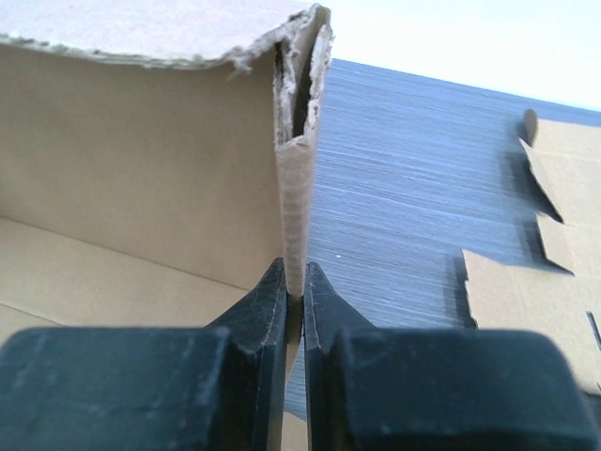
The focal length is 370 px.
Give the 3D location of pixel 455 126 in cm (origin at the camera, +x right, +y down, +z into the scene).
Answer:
(16.1, -10.3, 38.3)

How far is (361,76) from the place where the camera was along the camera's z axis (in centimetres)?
41.7

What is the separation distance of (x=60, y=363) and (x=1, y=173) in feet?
0.872

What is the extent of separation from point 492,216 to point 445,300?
100 millimetres

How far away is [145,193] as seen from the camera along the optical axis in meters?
0.208

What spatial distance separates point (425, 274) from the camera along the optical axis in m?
0.279

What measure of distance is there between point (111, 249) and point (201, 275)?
0.236 ft

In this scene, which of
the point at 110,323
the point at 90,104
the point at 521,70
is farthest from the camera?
the point at 521,70

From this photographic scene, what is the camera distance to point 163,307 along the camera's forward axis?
24.6cm

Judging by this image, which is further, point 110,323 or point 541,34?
point 541,34

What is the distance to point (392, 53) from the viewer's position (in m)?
0.450

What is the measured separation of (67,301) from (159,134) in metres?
0.148

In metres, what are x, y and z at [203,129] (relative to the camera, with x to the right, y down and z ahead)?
(-0.044, -0.042, 0.162)

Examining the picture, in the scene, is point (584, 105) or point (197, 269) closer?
point (197, 269)

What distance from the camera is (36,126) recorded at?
0.192 meters

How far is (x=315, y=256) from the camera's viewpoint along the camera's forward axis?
27.9 centimetres

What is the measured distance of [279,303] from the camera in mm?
100

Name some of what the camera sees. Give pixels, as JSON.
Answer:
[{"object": "cardboard wall", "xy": [293, 187]}]
